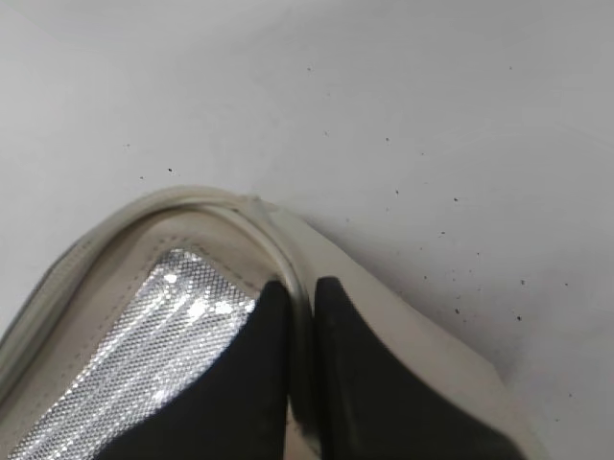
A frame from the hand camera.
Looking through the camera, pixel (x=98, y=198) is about 329 millimetres away.
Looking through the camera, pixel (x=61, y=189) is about 337 millimetres away.
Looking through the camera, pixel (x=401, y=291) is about 281 millimetres away.
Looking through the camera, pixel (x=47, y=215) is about 335 millimetres away.
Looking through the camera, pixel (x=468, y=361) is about 265 millimetres away.
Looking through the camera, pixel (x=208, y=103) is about 324 millimetres away.
